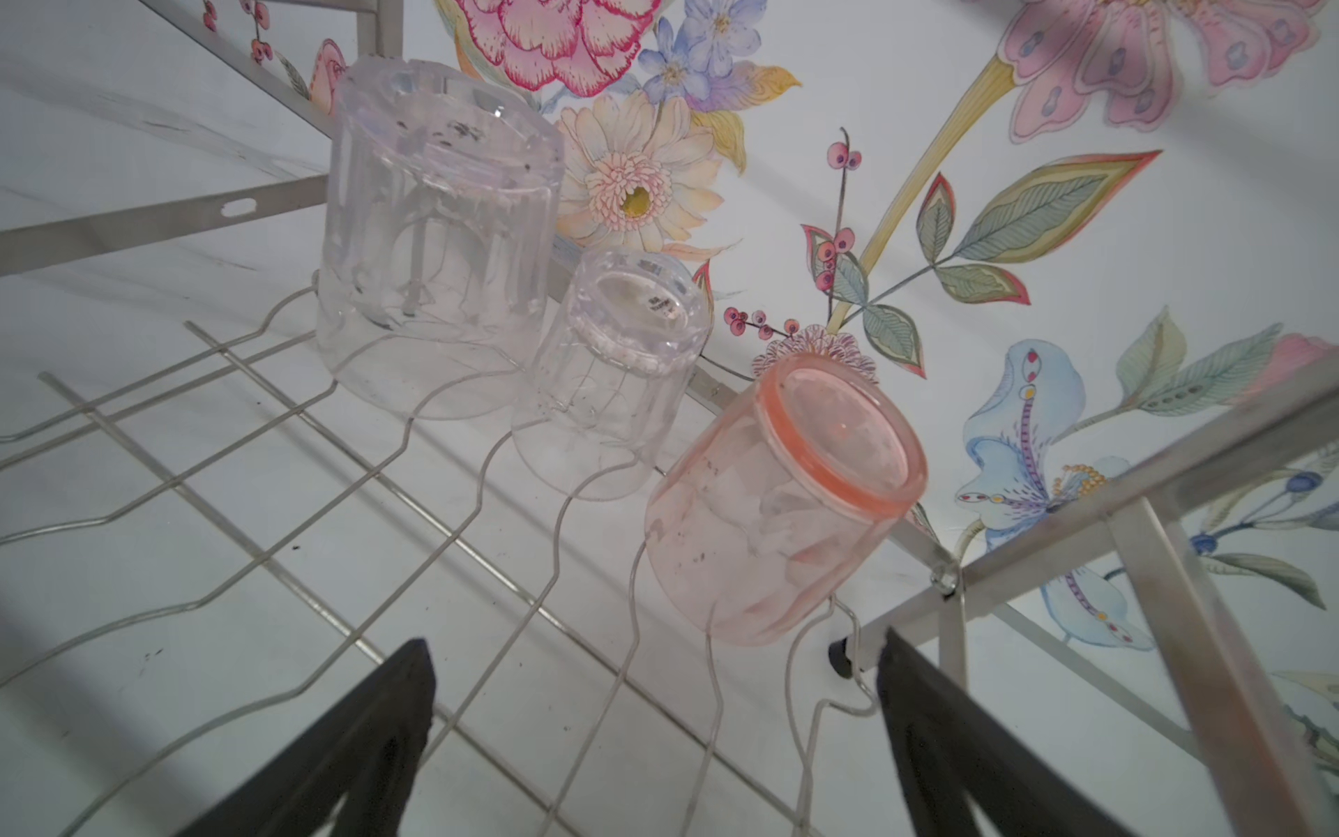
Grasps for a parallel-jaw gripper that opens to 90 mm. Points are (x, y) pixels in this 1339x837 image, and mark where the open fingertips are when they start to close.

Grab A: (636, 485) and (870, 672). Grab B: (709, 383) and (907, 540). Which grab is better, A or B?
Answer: B

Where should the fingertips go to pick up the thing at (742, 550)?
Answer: [[709, 389], [890, 586]]

